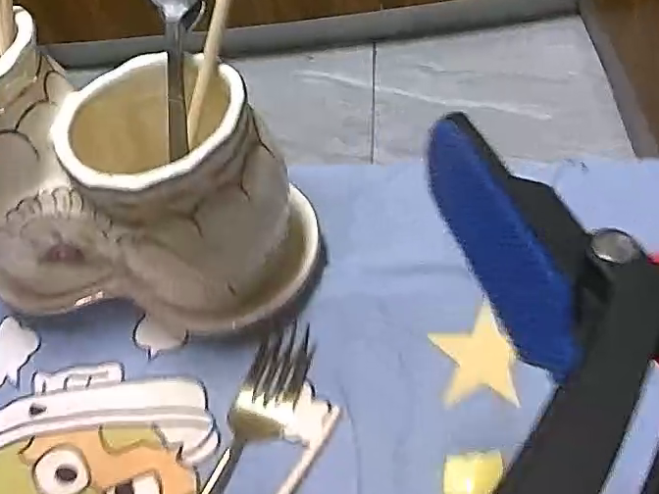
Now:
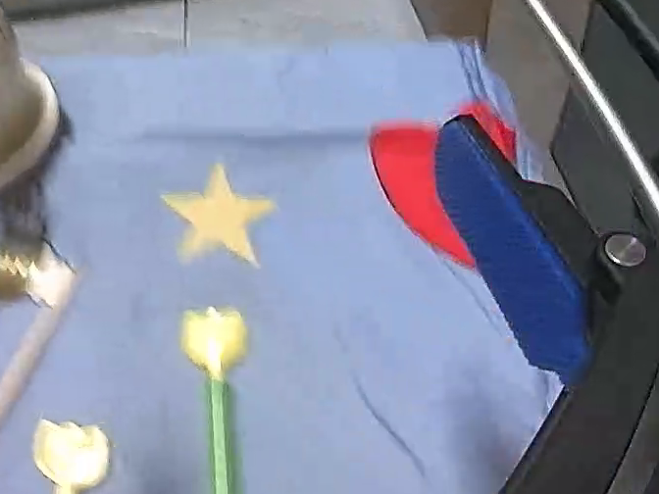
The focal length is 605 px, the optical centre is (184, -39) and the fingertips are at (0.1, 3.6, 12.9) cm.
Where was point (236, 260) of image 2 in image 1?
[500, 401]
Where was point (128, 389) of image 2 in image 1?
out of view
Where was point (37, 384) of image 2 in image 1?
out of view
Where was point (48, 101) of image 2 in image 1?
[311, 231]
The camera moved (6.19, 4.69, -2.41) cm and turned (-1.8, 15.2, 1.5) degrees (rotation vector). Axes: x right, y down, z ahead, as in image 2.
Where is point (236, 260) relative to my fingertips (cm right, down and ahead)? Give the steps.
In image 1: (500, 401)
Lens distortion: too large to triangulate
Depth ≈ 23.1 cm
Right of the camera ≈ 2.2 cm
Down from the camera ≈ 12.6 cm
Offset = (right, down, depth) - fingertips = (2.2, 12.6, 23.1) - (0.1, 3.6, 12.9) = (2.1, 9.0, 10.2) cm
Between the fingers? no
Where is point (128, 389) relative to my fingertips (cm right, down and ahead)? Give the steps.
In image 1: out of view, so can't triangulate
Depth ≈ 18.7 cm
Right of the camera ≈ -2.1 cm
Down from the camera ≈ 16.3 cm
Offset = (right, down, depth) - fingertips = (-2.1, 16.3, 18.7) - (0.1, 3.6, 12.9) = (-2.2, 12.7, 5.8) cm
Between the fingers? no
